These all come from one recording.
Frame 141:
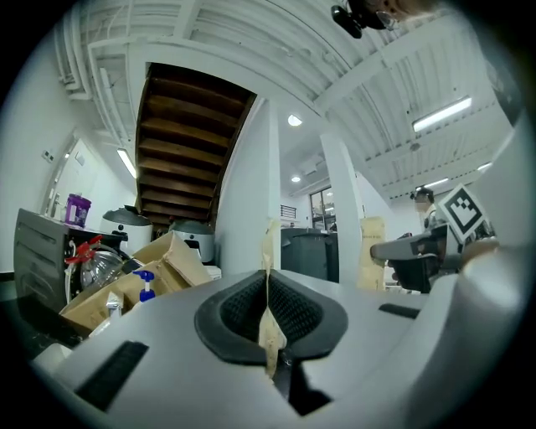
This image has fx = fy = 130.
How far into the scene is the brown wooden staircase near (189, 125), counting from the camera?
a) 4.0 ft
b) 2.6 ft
a
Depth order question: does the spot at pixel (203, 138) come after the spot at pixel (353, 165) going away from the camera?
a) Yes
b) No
b
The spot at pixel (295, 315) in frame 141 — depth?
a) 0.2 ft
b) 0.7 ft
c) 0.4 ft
a
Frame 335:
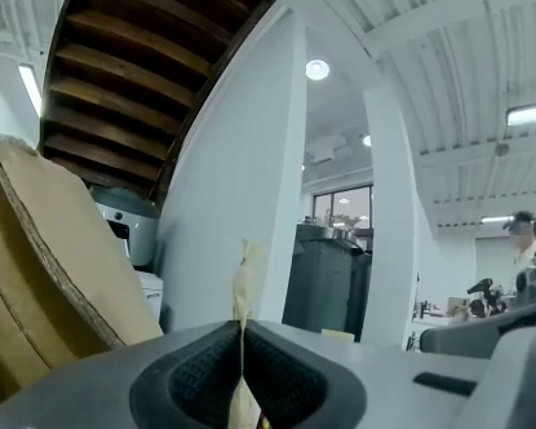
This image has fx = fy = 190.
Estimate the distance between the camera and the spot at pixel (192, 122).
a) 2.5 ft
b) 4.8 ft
b
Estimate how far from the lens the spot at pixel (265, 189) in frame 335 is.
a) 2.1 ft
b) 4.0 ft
a
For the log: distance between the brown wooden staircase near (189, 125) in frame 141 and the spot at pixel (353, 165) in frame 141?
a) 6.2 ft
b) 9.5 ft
b
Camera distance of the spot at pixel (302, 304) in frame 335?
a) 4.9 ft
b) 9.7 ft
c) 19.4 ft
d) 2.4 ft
d
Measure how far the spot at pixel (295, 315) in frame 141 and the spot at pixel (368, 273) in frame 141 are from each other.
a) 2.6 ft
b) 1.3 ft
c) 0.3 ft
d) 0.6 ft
d
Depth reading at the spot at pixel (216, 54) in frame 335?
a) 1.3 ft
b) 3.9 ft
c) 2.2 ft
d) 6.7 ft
b
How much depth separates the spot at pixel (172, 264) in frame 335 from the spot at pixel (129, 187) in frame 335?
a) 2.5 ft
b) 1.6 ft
b
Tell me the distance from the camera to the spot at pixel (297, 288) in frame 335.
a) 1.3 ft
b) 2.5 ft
b
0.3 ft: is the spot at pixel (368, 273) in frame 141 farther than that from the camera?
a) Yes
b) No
a
